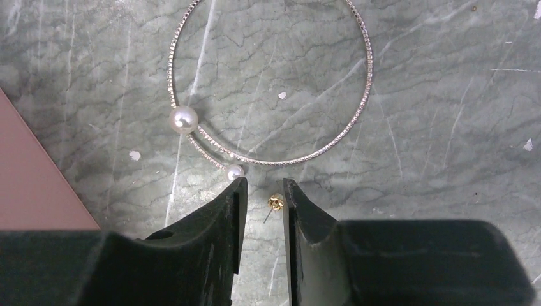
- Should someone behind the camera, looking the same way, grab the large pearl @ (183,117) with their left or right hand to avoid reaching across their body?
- Left
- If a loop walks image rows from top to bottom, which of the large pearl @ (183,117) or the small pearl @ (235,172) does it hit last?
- The small pearl
